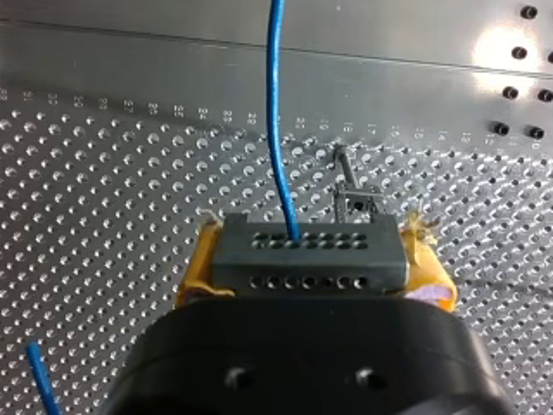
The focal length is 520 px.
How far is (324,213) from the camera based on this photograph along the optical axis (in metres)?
0.483

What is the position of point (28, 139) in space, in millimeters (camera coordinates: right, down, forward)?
(-215, -59, 473)

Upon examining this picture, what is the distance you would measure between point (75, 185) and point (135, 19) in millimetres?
158

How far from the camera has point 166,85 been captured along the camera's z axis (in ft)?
1.472

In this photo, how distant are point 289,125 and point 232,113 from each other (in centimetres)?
5.0

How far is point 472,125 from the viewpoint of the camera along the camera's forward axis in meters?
0.444

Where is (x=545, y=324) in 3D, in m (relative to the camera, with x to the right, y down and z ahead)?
(0.273, 0.118, 0.511)

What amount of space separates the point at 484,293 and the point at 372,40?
26.6cm

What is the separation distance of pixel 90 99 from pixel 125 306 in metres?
0.205

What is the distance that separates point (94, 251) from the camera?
1.672 ft

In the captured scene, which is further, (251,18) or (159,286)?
(159,286)

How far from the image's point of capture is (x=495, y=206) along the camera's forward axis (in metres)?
0.470

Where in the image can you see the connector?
[292,229]

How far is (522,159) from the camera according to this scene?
0.453m

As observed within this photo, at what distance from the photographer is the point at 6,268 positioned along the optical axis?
52.2 cm

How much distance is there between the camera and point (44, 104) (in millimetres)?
461
